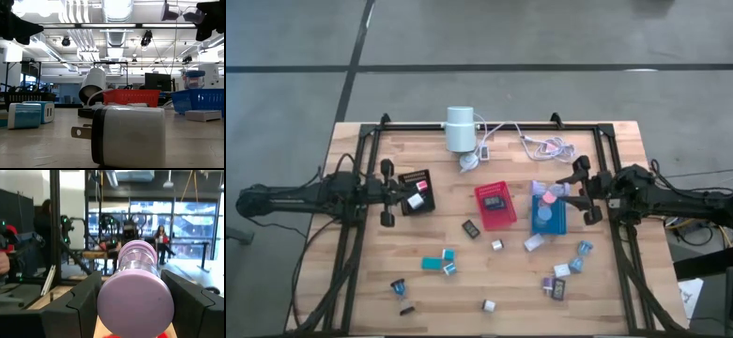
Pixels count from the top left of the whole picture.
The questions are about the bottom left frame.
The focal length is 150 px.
1. the depth at the surface at (x=208, y=279)? Round it.
Approximately 3.1m
2. Quick one: how much further out is the surface at (x=183, y=229) than the lilac disc located at (x=135, y=296)? Round it.
Approximately 4.1m
3. Order the surface at (x=187, y=183) and the surface at (x=66, y=188) by distance to the camera: which is closest?
The surface at (x=66, y=188)
4. how far is it the lilac disc located at (x=135, y=296) to the surface at (x=208, y=279)
Round it.
Approximately 3.7m
5. Camera distance of the surface at (x=61, y=288)? Round it.
Approximately 0.8m
6. Guess how far the surface at (x=182, y=254) is from the lens. Round it.
Approximately 4.2m
7. Roughly how far is the surface at (x=187, y=183) from the surface at (x=61, y=288) in the actual scene? Round it.
Approximately 4.4m
8. What's the 3D distance the surface at (x=194, y=207) to the surface at (x=66, y=188)? Round it.
Approximately 3.3m
